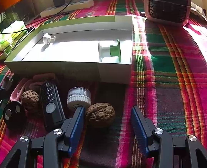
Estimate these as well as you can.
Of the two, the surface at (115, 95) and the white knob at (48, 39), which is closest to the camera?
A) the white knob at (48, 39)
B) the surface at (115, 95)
B) the surface at (115, 95)
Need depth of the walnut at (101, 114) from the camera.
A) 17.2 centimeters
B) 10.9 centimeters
B) 10.9 centimeters
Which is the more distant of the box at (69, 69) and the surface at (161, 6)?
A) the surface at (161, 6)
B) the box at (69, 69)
A) the surface at (161, 6)
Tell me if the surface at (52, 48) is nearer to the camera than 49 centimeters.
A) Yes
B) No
A) Yes
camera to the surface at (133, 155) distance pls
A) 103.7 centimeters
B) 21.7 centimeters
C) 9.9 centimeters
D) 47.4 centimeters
C) 9.9 centimeters
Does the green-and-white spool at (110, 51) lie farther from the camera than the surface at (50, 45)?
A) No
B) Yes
A) No
